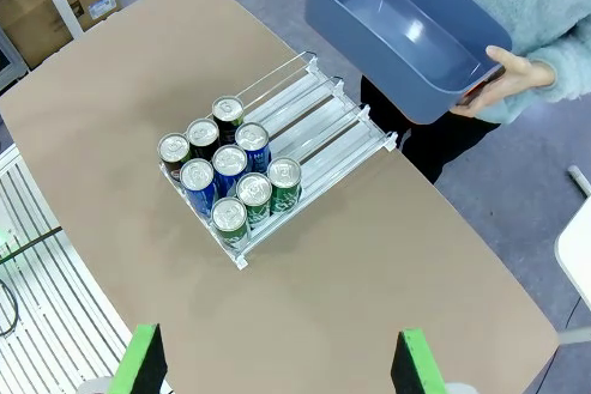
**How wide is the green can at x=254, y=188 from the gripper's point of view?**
roughly 4.4 cm

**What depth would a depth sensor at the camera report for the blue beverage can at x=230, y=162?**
roughly 64.1 cm

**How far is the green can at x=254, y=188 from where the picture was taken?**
roughly 62.8 cm

